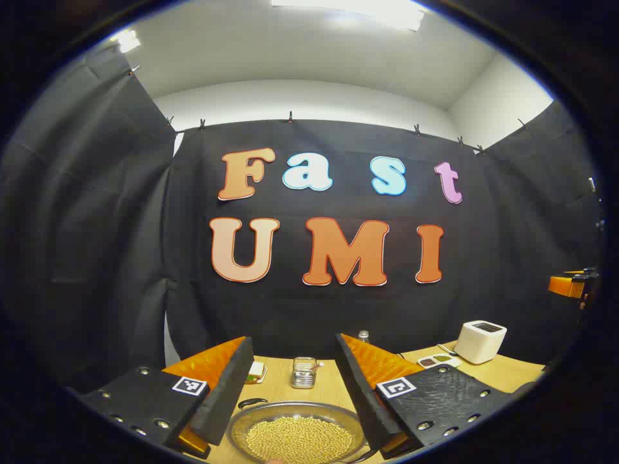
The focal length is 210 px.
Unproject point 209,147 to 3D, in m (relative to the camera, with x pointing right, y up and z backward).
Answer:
(-0.566, 0.566, -1.001)

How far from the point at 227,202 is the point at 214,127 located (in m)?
0.63

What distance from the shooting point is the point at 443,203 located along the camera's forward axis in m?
0.93

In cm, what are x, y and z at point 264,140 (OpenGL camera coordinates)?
(-23.6, 57.5, -101.0)

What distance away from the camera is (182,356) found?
2.349 ft

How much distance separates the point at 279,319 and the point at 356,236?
0.53 m

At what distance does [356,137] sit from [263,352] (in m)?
1.33

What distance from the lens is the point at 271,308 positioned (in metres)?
0.82

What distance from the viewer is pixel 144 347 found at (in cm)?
53.9

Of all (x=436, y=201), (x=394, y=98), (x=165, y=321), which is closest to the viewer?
(x=165, y=321)

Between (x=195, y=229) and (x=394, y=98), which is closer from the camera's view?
(x=195, y=229)

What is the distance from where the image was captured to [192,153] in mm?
975

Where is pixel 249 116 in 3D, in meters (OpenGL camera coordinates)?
(-0.378, 0.882, -1.132)

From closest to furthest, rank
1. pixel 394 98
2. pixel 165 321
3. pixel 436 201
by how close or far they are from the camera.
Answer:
pixel 165 321
pixel 436 201
pixel 394 98

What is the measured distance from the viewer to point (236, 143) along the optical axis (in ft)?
3.29

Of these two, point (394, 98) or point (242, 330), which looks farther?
point (394, 98)

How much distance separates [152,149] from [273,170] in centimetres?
68.0

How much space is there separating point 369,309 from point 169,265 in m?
0.96

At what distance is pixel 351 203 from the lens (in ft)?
3.00

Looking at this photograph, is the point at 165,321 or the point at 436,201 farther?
the point at 436,201

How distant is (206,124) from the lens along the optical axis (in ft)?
3.57

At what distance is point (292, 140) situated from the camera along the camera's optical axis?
1.01 metres

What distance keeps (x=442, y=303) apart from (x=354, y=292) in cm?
49.2
